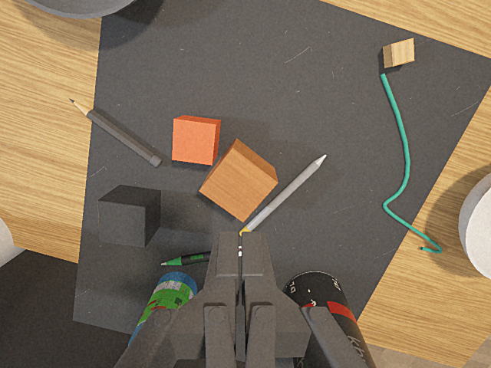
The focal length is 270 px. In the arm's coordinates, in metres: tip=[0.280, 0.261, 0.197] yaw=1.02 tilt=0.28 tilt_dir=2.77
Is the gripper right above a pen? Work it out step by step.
Pen: pixel (283, 195)
Spot straight below the gripper: (247, 169)
Offset right in the image ~ 0.035 m
Offset up in the image ~ -0.037 m
Image right, in the arm's axes = (cos(yaw), sin(yaw)) = (cos(1.02), sin(1.02)) = (0.523, 0.852)
Image up, in the arm's axes = (-sin(yaw), cos(yaw)) = (-0.852, 0.523)
Move = offset right * image right + offset up * image up = 0.035 * (0.523, 0.852) + (-0.037) * (-0.852, 0.523) = (0.050, 0.010) m
Target = tip + move = (0.280, 0.261) + (0.050, 0.010) = (0.330, 0.271) m
Distance to move = sqrt(0.050**2 + 0.010**2) = 0.051 m
Lined up (within 0.02 m)? 0.051 >= 0.02, so no
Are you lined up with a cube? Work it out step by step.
Cube: pixel (239, 181)
Spot straight below the gripper: (247, 169)
Offset right in the image ~ -0.007 m
Offset up in the image ~ -0.010 m
Image right, in the arm's axes = (cos(yaw), sin(yaw)) = (cos(1.02), sin(1.02)) = (0.523, 0.852)
Image up, in the arm's axes = (-sin(yaw), cos(yaw)) = (-0.852, 0.523)
Move = offset right * image right + offset up * image up = -0.007 * (0.523, 0.852) + (-0.010) * (-0.852, 0.523) = (0.005, -0.011) m
Target = tip + move = (0.280, 0.261) + (0.005, -0.011) = (0.285, 0.250) m
Distance to move = sqrt(0.005**2 + (-0.011)**2) = 0.012 m
Lined up (within 0.02 m)? 0.012 < 0.02, so yes
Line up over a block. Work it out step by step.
Block: pixel (398, 53)
Spot straight below the gripper: (247, 169)
Offset right in the image ~ 0.118 m
Offset up in the image ~ 0.087 m
Image right, in the arm's axes = (cos(yaw), sin(yaw)) = (cos(1.02), sin(1.02)) = (0.523, 0.852)
Image up, in the arm's axes = (-sin(yaw), cos(yaw)) = (-0.852, 0.523)
Move = offset right * image right + offset up * image up = 0.118 * (0.523, 0.852) + 0.087 * (-0.852, 0.523) = (-0.012, 0.146) m
Target = tip + move = (0.280, 0.261) + (-0.012, 0.146) = (0.268, 0.407) m
Distance to move = sqrt((-0.012)**2 + 0.146**2) = 0.146 m
Already lined up (within 0.02 m)? 0.146 >= 0.02, so no
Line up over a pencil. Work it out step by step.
Pencil: pixel (119, 134)
Spot straight below the gripper: (247, 169)
Offset right in the image ~ -0.120 m
Offset up in the image ~ 0.021 m
Image right, in the arm's axes = (cos(yaw), sin(yaw)) = (cos(1.02), sin(1.02)) = (0.523, 0.852)
Image up, in the arm's axes = (-sin(yaw), cos(yaw)) = (-0.852, 0.523)
Move = offset right * image right + offset up * image up = -0.120 * (0.523, 0.852) + 0.021 * (-0.852, 0.523) = (-0.081, -0.091) m
Target = tip + move = (0.280, 0.261) + (-0.081, -0.091) = (0.199, 0.170) m
Distance to move = sqrt((-0.081)**2 + (-0.091)**2) = 0.122 m
Already lined up (within 0.02 m)? 0.122 >= 0.02, so no
